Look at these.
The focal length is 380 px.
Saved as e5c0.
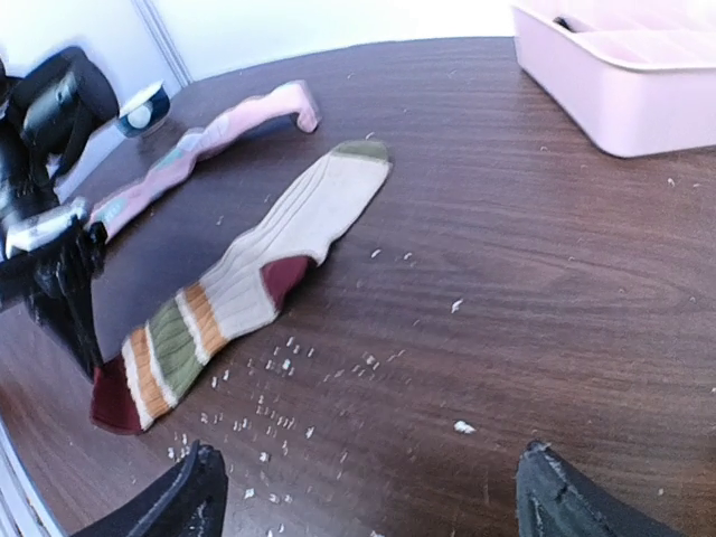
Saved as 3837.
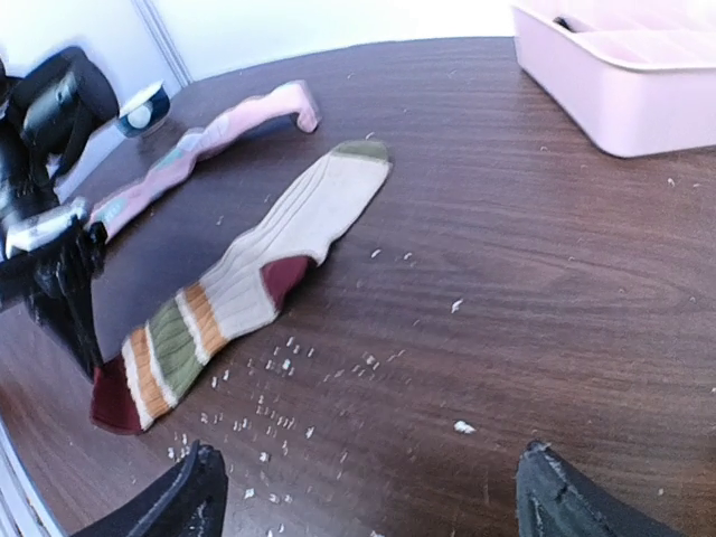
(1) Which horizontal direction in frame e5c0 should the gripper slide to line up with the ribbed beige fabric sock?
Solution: left
